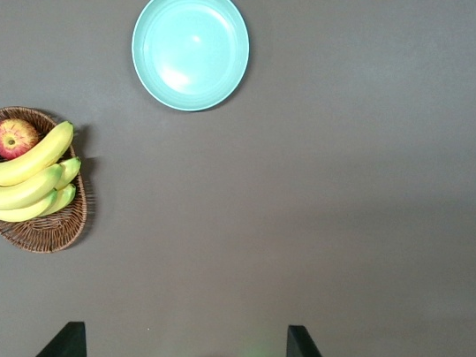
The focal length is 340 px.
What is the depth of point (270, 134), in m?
0.625
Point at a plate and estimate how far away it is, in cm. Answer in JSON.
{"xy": [191, 42], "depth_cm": 58.9}
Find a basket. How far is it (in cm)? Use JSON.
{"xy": [48, 233], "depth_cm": 68.7}
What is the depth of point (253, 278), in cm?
70.0
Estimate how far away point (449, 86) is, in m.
0.590
